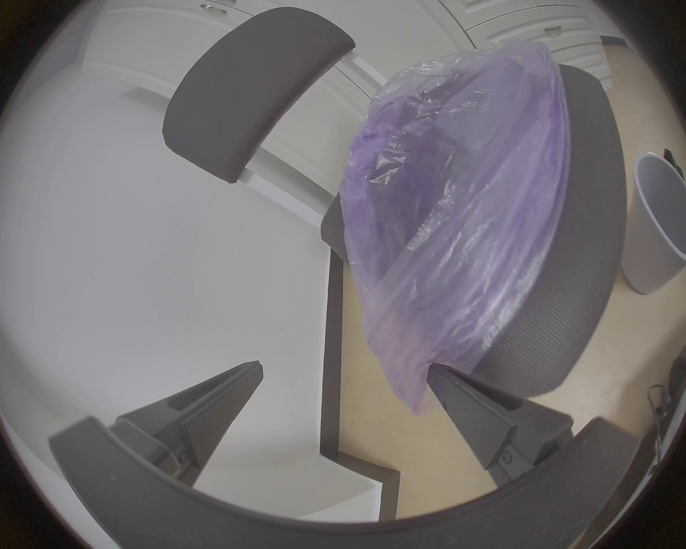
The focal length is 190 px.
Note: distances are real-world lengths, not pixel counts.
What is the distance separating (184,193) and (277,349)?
2.297ft

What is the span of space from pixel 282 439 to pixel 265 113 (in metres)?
0.846

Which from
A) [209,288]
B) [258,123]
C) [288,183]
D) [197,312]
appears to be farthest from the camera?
[288,183]

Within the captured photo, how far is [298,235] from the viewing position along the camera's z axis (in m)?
0.875

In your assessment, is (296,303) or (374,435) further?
(296,303)

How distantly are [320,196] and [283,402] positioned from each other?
0.954m

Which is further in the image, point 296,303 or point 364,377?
point 296,303

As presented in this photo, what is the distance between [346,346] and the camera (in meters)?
0.778

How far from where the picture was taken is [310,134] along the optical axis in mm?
573

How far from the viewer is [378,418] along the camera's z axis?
0.531 meters

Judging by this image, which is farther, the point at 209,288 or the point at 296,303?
the point at 296,303

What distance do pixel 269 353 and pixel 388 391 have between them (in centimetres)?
42.4

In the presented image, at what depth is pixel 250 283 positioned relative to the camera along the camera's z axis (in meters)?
0.632

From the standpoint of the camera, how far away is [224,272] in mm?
578

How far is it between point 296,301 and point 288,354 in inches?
8.31

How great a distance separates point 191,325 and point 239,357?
6.97 inches

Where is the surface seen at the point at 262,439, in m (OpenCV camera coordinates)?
(-0.252, 0.515, 0.433)

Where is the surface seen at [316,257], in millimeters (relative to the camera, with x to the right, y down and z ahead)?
(-127, -90, 902)

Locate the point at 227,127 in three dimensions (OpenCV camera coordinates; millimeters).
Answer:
(-182, -235, 213)

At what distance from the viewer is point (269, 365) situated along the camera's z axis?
1.848 ft

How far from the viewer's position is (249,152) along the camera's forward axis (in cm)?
25.1

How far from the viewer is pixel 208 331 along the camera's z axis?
1.562 ft

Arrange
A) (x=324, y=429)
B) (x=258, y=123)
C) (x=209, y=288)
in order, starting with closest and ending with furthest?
(x=258, y=123) → (x=209, y=288) → (x=324, y=429)
